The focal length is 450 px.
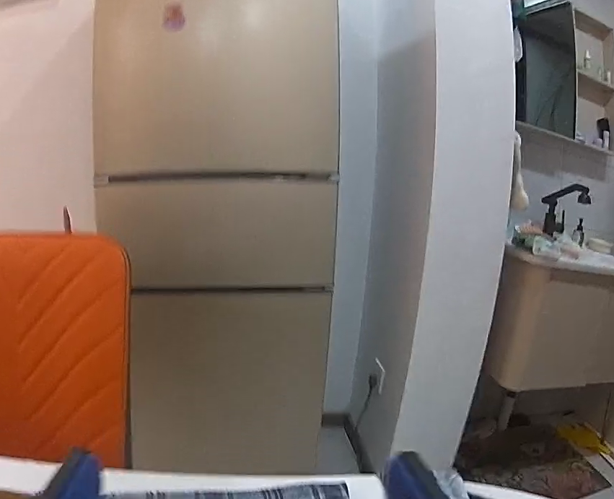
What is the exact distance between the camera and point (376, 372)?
1.40m

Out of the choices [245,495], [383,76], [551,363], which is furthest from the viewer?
[383,76]

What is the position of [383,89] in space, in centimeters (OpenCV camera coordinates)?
(25.9, -52.8, 138.2)

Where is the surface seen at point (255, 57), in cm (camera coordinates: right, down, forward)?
(-9.4, -40.6, 86.6)

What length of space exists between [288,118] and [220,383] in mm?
614

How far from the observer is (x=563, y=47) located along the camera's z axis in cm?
142.9

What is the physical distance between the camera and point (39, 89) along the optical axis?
123.4 centimetres

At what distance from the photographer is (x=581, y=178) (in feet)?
5.24

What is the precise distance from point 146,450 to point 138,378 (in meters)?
0.21

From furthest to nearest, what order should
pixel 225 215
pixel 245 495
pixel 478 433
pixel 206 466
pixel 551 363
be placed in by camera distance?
pixel 478 433 → pixel 551 363 → pixel 206 466 → pixel 225 215 → pixel 245 495

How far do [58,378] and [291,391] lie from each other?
25.30 inches

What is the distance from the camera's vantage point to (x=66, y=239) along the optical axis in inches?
19.57

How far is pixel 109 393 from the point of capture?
0.45 metres

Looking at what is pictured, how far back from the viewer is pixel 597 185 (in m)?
1.61

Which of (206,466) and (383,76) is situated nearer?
(206,466)

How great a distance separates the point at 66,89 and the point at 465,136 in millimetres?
1209

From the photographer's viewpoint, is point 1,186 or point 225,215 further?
point 1,186

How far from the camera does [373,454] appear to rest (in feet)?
4.41

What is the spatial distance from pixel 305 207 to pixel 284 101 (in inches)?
9.06

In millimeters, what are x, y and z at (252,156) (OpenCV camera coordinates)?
(-107, -195, 904)

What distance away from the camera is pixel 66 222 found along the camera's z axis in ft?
3.66

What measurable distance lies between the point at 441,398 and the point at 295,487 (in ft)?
3.21

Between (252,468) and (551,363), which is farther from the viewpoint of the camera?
(551,363)
